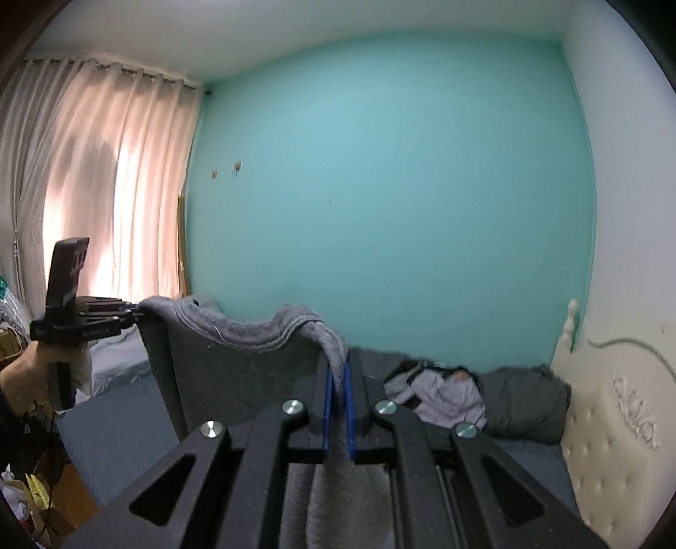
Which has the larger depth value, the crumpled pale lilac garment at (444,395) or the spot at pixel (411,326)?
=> Looks like the spot at pixel (411,326).
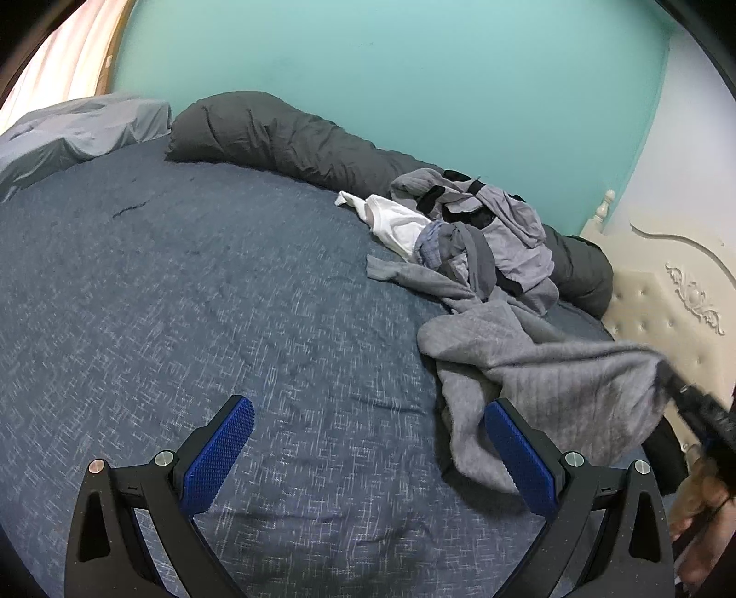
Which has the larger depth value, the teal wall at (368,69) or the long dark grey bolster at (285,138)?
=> Looks like the teal wall.
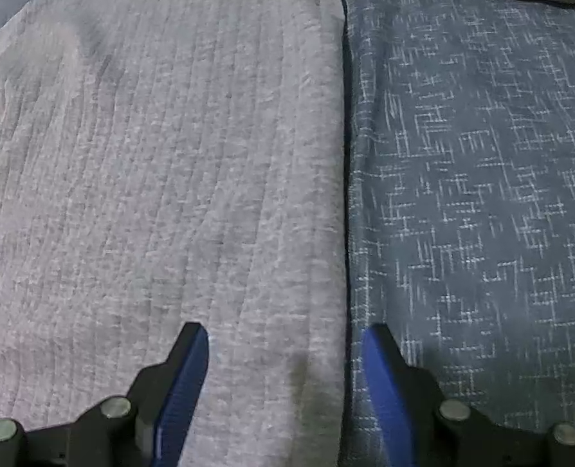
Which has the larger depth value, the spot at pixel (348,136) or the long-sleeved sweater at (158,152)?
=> Looks like the long-sleeved sweater at (158,152).
